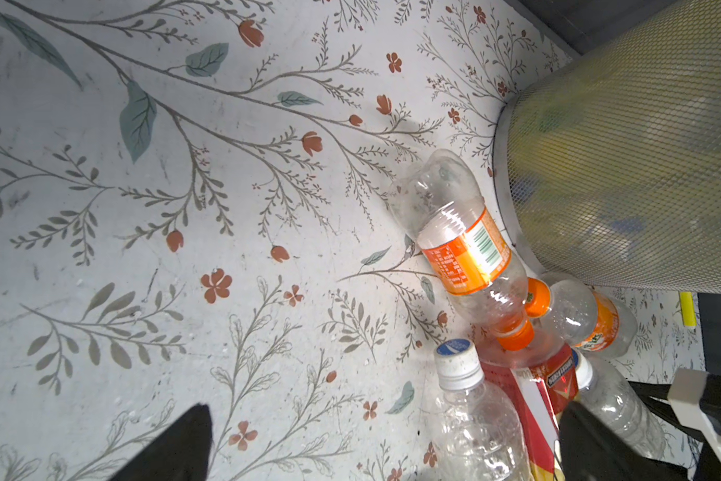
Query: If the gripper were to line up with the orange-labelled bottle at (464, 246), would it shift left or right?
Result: right
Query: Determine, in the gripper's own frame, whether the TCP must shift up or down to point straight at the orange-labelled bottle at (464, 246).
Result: down
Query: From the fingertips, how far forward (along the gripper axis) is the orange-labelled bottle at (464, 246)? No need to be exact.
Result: 0.15 m
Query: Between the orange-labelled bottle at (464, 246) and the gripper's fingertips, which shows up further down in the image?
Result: the gripper's fingertips
